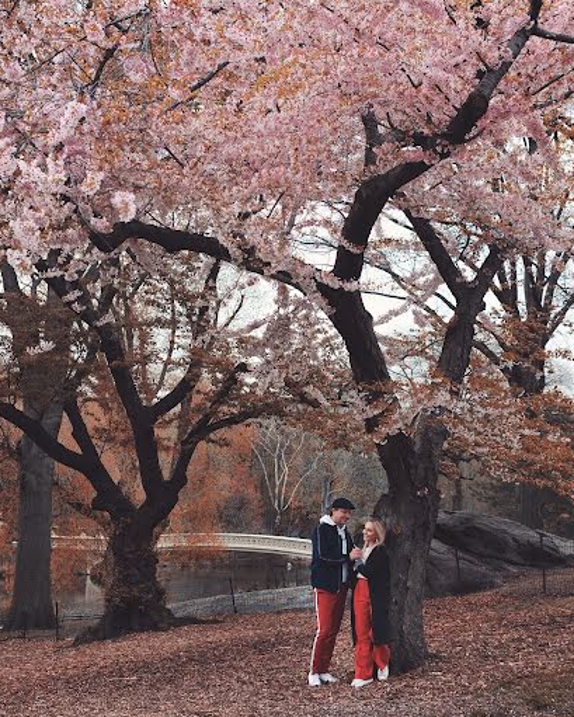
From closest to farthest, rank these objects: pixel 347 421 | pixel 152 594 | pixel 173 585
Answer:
pixel 347 421 < pixel 152 594 < pixel 173 585

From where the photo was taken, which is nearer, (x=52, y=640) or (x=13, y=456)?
(x=52, y=640)

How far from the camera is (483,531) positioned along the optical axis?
15.8 meters

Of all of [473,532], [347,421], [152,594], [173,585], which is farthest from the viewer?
[173,585]

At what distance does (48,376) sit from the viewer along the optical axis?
523 inches

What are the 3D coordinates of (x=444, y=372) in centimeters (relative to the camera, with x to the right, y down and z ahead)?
(144, 13, 832)

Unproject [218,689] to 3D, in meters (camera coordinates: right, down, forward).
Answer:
(-0.58, 2.80, 7.72)

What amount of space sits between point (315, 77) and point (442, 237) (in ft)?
10.4

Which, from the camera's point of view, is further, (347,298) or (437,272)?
(437,272)

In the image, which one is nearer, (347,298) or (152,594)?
(347,298)

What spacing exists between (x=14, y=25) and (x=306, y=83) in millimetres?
2930

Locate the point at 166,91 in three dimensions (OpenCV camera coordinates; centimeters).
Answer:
(-108, -238, 806)

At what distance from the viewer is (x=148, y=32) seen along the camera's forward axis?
27.7 ft

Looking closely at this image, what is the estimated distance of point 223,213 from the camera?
7.26 m

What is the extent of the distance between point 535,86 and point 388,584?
4.21 metres

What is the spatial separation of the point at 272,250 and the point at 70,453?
720 cm

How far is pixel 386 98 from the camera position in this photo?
7.43 meters

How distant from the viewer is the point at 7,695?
8958mm

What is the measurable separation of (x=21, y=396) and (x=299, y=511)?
2746cm

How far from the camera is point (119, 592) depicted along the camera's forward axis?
1318 centimetres

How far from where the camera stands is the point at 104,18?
7.90m

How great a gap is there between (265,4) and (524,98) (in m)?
2.61

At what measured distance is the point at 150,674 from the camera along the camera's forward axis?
903 centimetres
